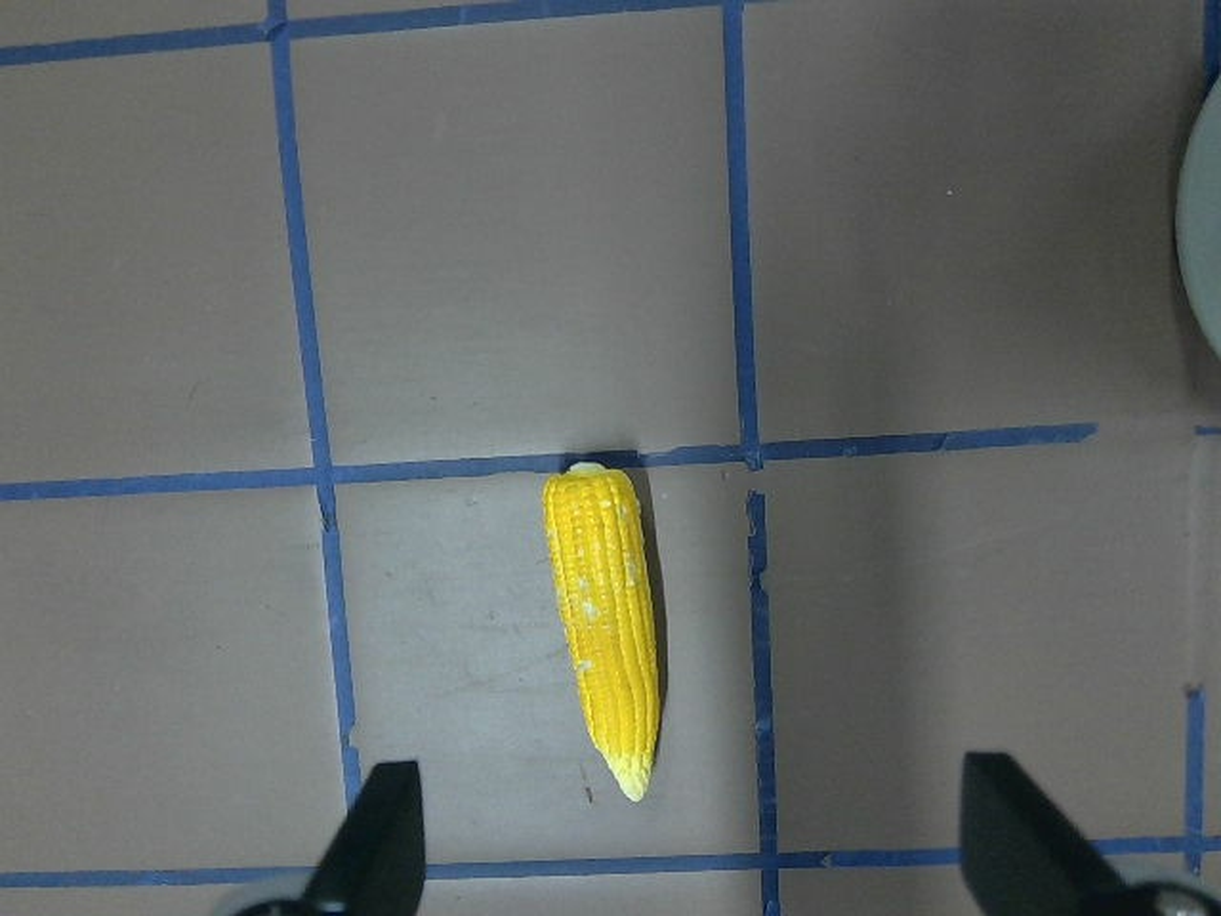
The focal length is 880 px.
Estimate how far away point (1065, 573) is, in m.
0.49
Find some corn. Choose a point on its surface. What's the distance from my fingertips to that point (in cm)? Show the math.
Where the fingertips would meet: pixel (684, 778), depth ≈ 16.0 cm
Corn: pixel (607, 619), depth ≈ 45.5 cm
Ahead = object depth − fingertip depth = 45.5 − 16.0 = 29.5 cm
Right of the fingertips ≈ -1.6 cm
Down from the fingertips ≈ 2.4 cm
Straight-line distance = √(ahead² + right² + down²) = √(29.5² + (-1.6)² + 2.4²) = 29.6 cm
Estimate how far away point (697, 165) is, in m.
0.47
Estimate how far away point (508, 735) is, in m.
0.52
